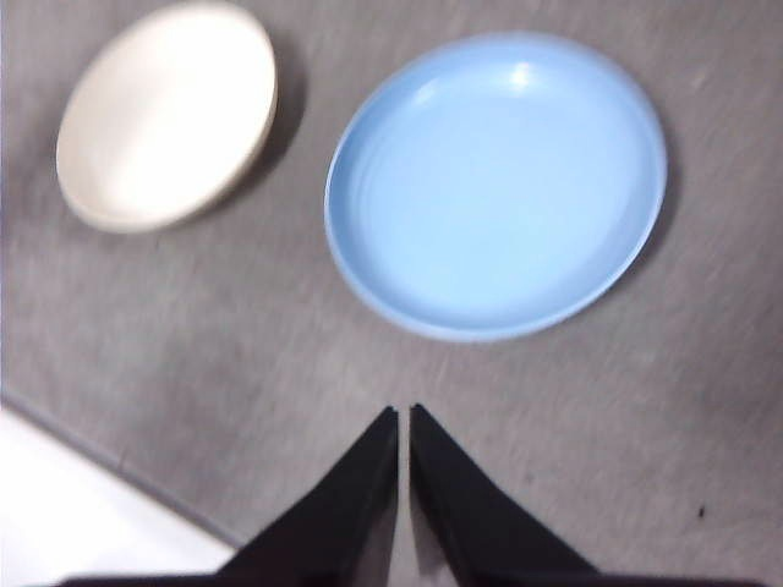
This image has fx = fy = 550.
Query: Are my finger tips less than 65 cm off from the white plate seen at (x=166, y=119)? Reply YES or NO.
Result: YES.
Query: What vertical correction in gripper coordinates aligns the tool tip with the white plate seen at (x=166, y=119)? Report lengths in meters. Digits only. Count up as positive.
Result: 0.040
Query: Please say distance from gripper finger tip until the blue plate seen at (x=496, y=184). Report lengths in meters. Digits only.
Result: 0.253
